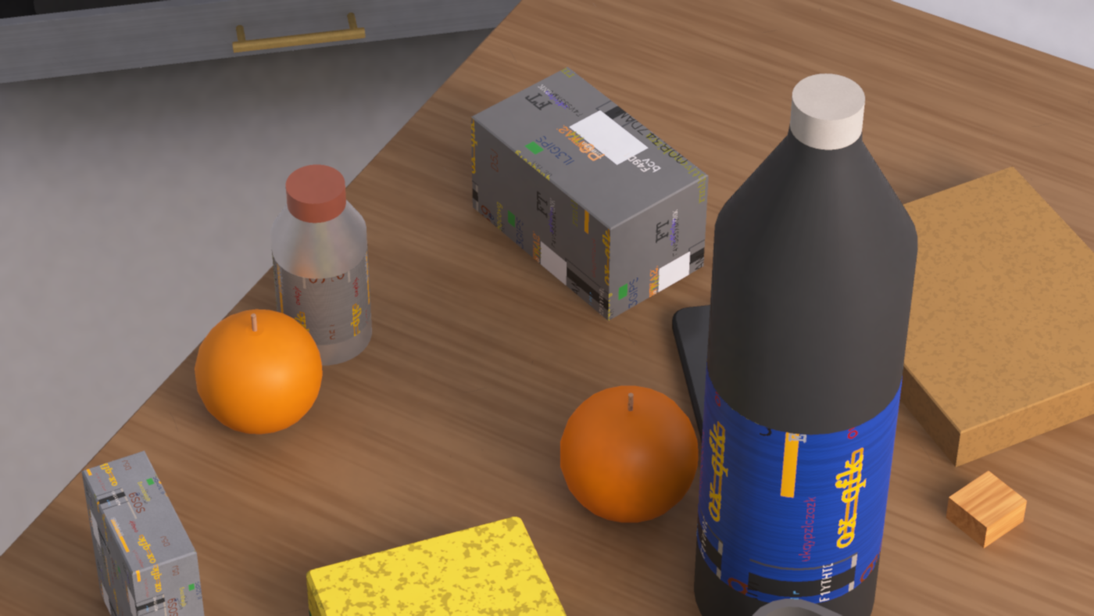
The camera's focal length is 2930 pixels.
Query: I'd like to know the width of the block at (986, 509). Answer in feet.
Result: 0.1
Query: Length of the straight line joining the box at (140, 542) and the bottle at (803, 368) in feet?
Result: 1.0
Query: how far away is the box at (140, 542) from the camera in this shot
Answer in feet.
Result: 4.4
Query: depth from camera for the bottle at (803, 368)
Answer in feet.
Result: 4.1
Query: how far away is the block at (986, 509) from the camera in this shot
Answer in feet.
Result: 4.7
